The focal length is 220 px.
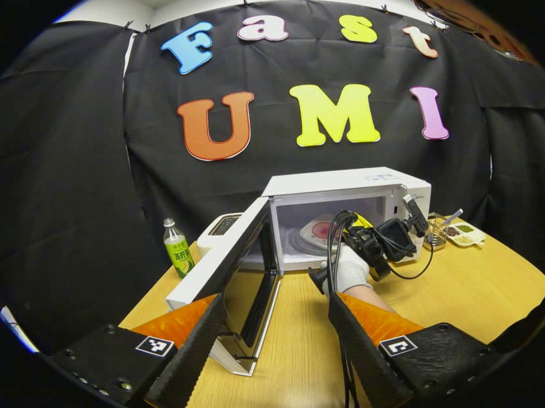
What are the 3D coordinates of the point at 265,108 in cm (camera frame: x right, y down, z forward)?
(-3.1, -40.9, 72.5)

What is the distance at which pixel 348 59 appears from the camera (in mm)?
657

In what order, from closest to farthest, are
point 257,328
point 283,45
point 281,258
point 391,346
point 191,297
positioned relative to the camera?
point 391,346 < point 191,297 < point 257,328 < point 281,258 < point 283,45

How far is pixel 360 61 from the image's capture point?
653 mm

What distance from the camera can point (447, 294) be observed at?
1.006 feet

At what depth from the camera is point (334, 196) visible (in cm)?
43.5

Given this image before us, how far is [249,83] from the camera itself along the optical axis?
2.287 ft

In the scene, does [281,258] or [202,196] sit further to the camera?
[202,196]

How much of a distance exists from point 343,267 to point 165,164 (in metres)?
0.748

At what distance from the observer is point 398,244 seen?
29.3 cm

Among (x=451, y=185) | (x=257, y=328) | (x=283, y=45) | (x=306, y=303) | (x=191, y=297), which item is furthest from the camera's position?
(x=451, y=185)

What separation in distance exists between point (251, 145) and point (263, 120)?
0.119 metres

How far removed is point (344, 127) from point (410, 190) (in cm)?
46.5

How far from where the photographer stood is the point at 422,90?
0.624 m

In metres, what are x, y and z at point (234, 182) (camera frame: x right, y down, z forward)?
(-0.141, -0.092, 0.776)

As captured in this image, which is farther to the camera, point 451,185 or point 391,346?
point 451,185

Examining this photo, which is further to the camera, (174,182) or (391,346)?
(174,182)

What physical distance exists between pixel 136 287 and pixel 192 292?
0.802 metres

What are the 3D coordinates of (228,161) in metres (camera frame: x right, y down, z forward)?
(-0.163, -0.178, 0.759)

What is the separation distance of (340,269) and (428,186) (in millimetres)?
318

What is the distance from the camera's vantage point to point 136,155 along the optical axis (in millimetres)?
715

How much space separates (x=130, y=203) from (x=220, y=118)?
51.7cm

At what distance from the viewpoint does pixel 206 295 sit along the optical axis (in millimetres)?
159
